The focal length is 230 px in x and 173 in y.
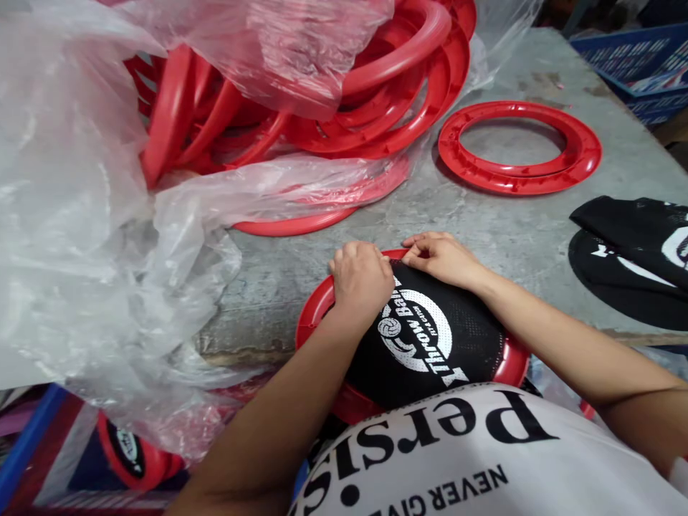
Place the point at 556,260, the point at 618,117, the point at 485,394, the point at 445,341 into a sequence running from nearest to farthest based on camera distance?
1. the point at 485,394
2. the point at 445,341
3. the point at 556,260
4. the point at 618,117

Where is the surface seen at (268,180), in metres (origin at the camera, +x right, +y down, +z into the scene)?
(-0.097, -0.139, 0.337)

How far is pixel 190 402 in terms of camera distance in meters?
0.358

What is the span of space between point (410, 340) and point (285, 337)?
0.176 meters

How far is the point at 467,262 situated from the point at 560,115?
472mm

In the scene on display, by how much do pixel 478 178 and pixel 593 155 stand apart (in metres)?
0.217

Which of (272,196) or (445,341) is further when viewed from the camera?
(272,196)

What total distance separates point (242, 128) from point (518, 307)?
70.6 cm

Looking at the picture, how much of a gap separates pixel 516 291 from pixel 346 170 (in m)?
0.337

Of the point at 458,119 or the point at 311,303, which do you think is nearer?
the point at 311,303

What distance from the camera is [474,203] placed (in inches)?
14.43

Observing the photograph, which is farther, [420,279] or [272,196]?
[272,196]

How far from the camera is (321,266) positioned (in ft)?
1.246

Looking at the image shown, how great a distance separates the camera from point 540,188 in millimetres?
335

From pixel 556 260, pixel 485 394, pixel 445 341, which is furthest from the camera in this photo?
pixel 556 260

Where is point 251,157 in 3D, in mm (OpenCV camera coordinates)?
(-142, -213, 407)

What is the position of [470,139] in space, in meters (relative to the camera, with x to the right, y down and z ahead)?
(0.272, -0.339, 0.439)

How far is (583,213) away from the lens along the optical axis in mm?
307

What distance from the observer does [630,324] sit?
23.0 cm

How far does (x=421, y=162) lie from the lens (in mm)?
434

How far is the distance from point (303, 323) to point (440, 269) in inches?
8.29

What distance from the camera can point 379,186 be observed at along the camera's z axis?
0.384 m

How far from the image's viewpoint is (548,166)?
35.9 centimetres
